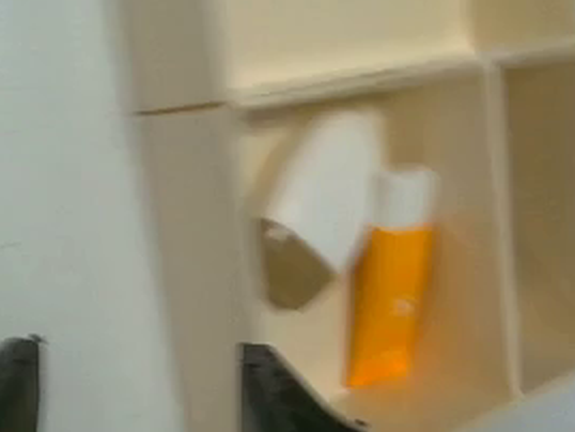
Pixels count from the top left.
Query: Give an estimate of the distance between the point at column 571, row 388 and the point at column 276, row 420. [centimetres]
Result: 52.2 centimetres
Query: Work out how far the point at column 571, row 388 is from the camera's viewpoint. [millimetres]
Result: 583 millimetres
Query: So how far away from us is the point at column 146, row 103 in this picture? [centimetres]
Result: 35.5 centimetres
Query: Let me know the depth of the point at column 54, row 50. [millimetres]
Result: 337 millimetres
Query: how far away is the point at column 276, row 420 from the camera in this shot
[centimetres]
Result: 10.5 centimetres
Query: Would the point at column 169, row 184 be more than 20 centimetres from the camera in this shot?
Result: yes
